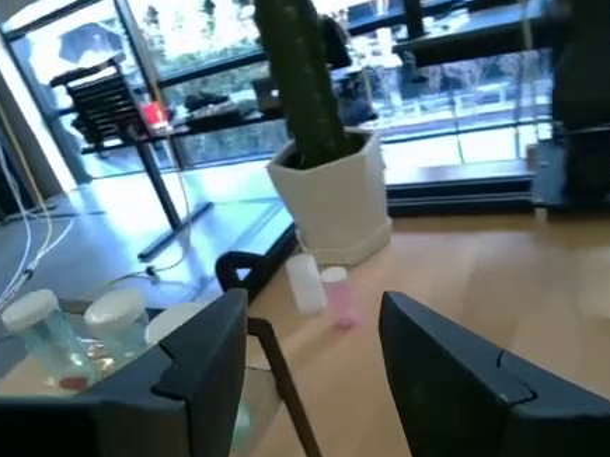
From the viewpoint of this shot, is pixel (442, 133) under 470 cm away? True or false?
True.
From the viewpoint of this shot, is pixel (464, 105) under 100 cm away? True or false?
False.
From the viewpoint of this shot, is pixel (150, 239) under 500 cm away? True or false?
True.
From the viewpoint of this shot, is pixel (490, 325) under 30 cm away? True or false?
False.
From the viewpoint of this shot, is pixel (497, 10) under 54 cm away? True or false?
False.
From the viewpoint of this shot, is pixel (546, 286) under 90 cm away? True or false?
True.
